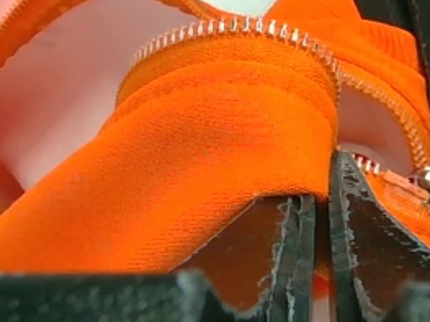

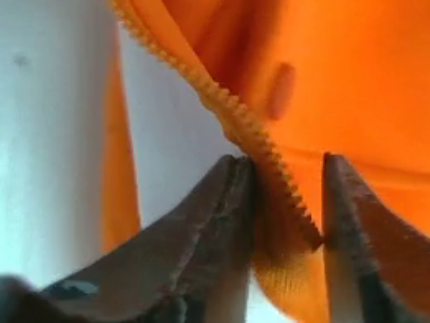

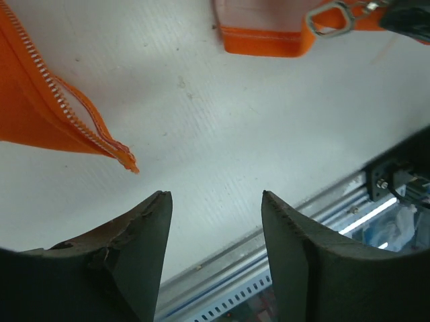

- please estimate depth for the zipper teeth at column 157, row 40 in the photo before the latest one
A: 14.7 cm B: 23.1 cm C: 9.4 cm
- A
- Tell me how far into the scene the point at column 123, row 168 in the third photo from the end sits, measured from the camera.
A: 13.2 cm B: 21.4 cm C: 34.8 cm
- A
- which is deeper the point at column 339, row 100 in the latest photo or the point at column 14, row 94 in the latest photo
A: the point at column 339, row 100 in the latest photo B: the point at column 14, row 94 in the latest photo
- A
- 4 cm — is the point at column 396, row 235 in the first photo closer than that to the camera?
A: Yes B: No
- B
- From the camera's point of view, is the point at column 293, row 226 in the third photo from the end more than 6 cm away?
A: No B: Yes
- B
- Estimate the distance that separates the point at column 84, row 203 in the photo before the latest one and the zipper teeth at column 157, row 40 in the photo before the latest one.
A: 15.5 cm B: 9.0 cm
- B
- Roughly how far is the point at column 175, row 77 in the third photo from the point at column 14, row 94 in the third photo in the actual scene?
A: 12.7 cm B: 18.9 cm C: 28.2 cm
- A
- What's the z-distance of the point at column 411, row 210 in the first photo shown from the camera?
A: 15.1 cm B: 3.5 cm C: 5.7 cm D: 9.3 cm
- A
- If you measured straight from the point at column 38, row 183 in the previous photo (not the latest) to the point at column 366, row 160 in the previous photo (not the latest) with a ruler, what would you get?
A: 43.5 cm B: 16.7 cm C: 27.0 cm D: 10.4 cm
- D
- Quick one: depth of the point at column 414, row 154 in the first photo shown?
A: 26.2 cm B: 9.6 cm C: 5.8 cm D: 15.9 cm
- D
